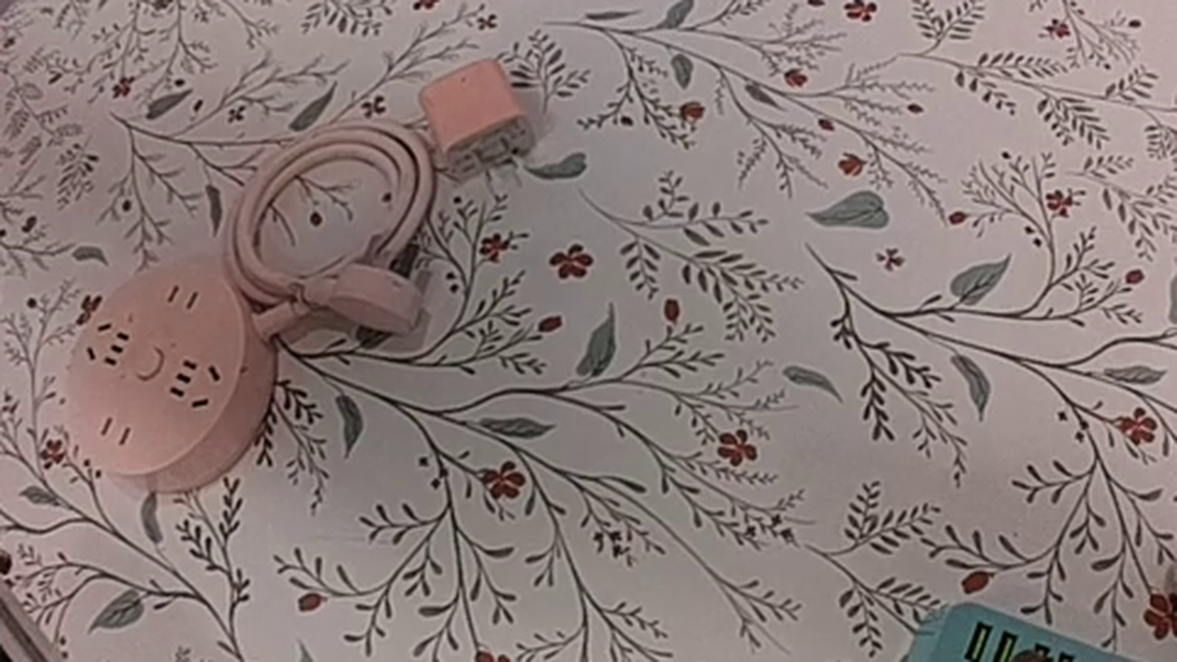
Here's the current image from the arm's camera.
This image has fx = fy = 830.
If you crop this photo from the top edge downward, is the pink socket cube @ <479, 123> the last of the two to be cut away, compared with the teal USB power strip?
No.
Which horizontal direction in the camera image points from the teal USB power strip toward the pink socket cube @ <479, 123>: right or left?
Left.
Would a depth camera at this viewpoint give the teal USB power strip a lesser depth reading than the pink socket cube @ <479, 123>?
Yes.
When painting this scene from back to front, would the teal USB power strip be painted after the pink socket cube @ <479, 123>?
Yes.
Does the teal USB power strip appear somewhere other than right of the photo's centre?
No.
